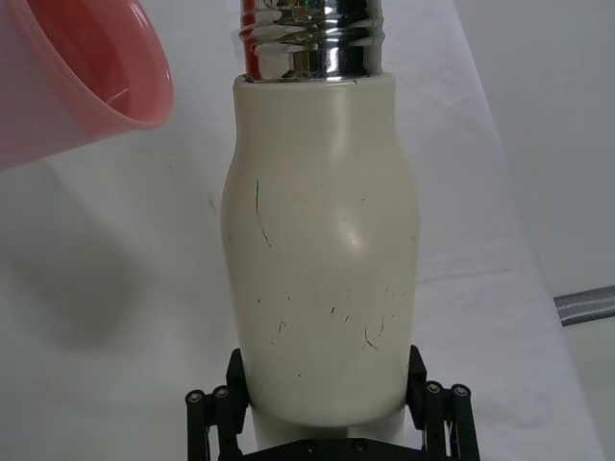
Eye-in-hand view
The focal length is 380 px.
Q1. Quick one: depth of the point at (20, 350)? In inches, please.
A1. 6.0 in.

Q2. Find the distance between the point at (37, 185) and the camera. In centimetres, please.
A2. 18.1 cm.

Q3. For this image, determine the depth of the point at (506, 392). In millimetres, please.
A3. 477 mm.

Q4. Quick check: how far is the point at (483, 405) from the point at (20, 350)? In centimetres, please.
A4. 50.6 cm.

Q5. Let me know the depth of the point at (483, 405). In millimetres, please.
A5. 484 mm.

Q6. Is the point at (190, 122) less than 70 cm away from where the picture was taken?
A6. Yes.

